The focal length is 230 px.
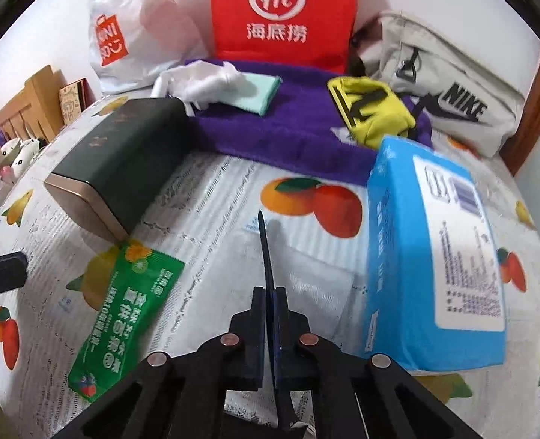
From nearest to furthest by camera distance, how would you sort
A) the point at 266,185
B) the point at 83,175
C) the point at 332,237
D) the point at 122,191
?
the point at 83,175 → the point at 122,191 → the point at 332,237 → the point at 266,185

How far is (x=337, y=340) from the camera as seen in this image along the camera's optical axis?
0.398 feet

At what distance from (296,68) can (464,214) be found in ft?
1.017

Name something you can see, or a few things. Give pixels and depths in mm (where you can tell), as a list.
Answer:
- purple towel [283, 128]: 182 mm
- blue tissue pack [433, 250]: 93 mm
- green sachet [126, 317]: 117 mm
- yellow pouch [369, 111]: 197 mm
- grey Nike bag [444, 92]
- mint cloth [261, 91]: 255 mm

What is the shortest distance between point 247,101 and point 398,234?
0.739 feet

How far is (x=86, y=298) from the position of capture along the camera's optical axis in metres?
0.125

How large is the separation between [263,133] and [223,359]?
0.551ft

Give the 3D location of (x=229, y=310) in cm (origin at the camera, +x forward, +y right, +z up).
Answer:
(13.1, -2.5, -5.5)

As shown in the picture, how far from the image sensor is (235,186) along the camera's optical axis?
191 mm

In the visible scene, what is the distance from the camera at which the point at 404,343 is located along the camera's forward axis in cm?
7.1

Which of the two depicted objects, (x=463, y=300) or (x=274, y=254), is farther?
(x=274, y=254)

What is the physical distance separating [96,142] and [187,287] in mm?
134

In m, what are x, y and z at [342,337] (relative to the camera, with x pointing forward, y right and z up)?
(0.122, 0.045, -0.071)

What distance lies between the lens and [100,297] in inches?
5.00

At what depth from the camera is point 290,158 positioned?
193mm

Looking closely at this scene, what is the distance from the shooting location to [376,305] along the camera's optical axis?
0.111 metres

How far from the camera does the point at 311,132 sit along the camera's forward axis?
0.235 m

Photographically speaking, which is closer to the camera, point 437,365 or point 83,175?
point 437,365
